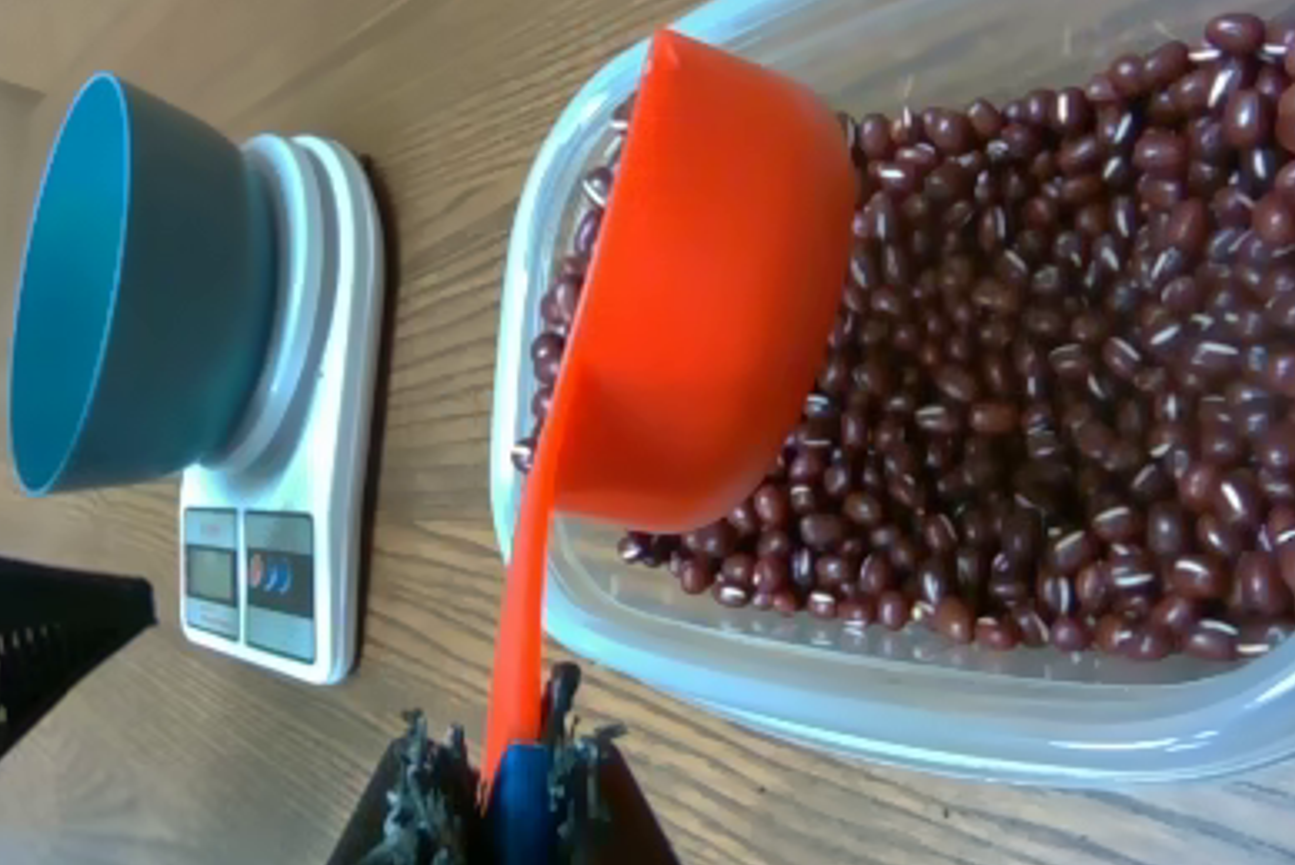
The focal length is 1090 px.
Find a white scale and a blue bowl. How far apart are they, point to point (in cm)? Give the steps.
White scale: pixel (268, 572), depth: about 43.0 cm
Blue bowl: pixel (141, 318), depth: about 36.2 cm
Gap in the image plane: about 9.9 cm
Depth gap = 43.0 - 36.2 = 6.8 cm
Total distance = sqrt(gap in the image plane^2 + depth gap^2) = sqrt(9.9^2 + 6.8^2) = 12.0 cm
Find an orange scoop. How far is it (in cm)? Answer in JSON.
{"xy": [715, 288], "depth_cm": 13.1}
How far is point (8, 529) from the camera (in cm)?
90.4
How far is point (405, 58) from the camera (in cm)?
44.7
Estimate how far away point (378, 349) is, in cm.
42.3
